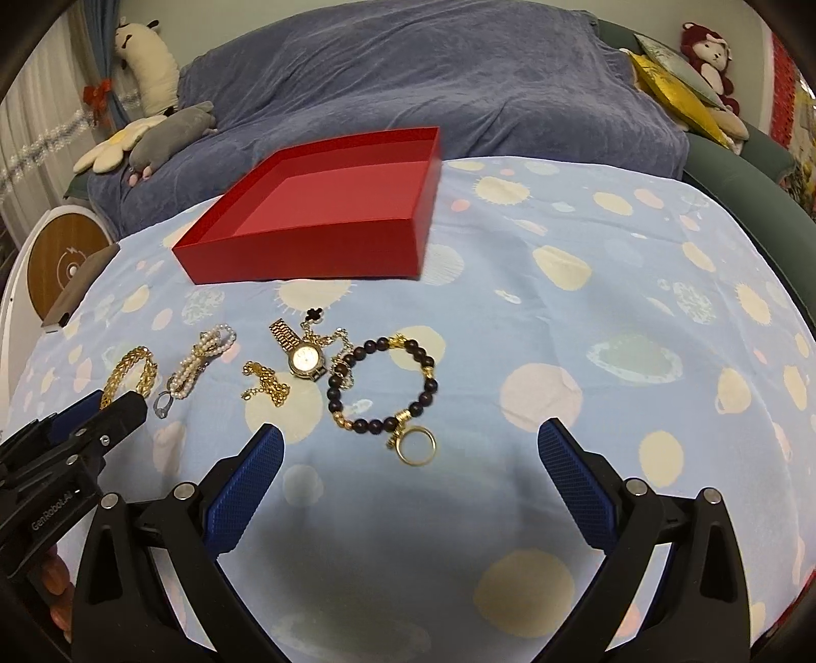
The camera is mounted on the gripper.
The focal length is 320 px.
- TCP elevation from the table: 3 cm
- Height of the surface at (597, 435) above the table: 0 cm
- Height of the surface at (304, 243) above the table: 3 cm
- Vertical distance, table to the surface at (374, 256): 2 cm
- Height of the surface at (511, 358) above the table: 0 cm
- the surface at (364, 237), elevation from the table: 4 cm
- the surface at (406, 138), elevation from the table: 4 cm
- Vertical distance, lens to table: 15 cm
